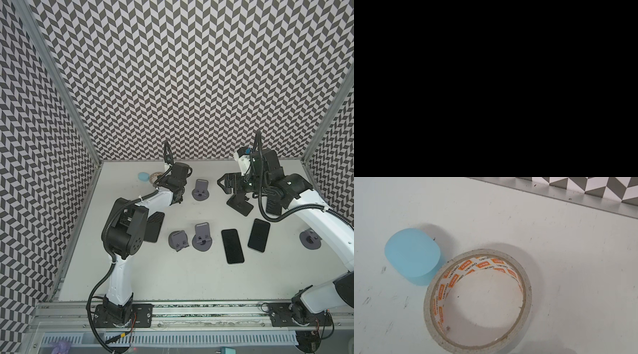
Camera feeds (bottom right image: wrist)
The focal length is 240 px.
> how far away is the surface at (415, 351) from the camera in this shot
About 0.230 metres
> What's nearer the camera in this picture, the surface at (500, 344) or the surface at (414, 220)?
The surface at (500, 344)
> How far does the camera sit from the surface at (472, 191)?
About 0.316 metres
